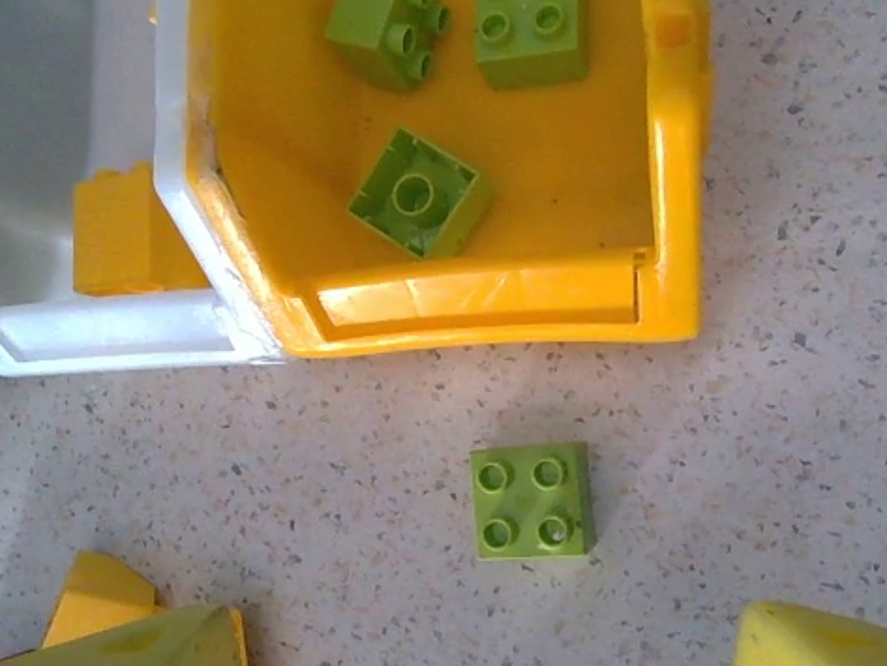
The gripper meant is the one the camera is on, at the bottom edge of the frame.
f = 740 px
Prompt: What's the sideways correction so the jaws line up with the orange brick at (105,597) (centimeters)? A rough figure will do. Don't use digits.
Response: Left thirteen centimetres

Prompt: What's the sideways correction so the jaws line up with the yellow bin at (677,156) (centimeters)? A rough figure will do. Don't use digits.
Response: Right four centimetres

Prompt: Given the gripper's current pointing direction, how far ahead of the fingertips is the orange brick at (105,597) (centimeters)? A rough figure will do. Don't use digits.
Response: Twelve centimetres

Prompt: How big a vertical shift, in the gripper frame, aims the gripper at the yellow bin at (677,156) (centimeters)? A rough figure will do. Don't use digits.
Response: Up four centimetres

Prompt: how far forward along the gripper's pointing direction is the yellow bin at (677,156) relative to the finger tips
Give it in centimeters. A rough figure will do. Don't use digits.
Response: Nine centimetres

